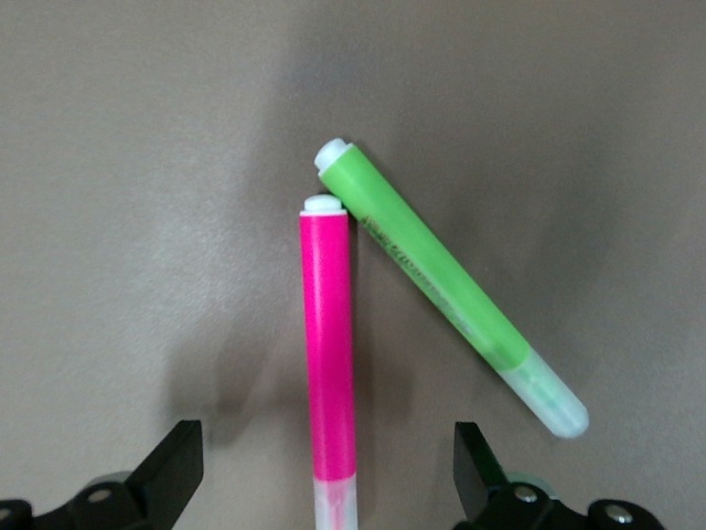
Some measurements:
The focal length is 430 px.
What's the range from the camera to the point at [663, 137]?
14.6 cm
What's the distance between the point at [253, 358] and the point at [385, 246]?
6.1 cm
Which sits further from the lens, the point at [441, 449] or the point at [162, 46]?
the point at [441, 449]
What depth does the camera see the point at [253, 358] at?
15.1 cm
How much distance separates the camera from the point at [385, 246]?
14.2 cm
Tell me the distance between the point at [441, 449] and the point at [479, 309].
5.7 cm
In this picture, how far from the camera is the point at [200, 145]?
14.0 cm
